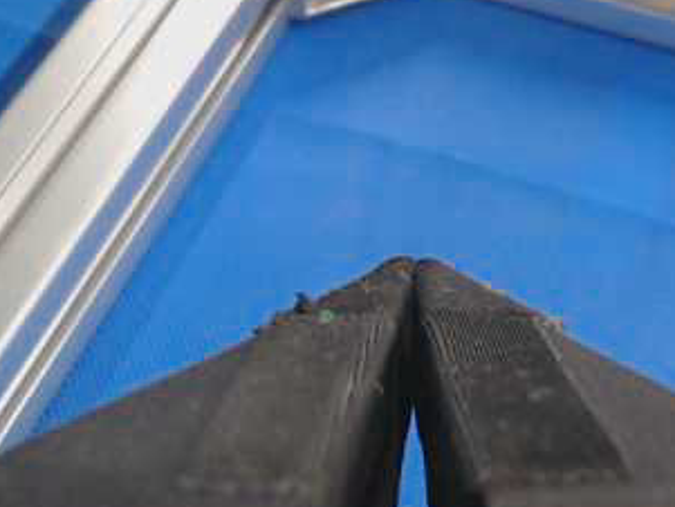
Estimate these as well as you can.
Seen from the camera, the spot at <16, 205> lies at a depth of 27.4 cm.
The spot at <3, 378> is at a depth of 25.4 cm.
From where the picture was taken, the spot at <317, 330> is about 12.5 cm away.
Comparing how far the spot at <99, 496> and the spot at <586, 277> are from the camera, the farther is the spot at <586, 277>.
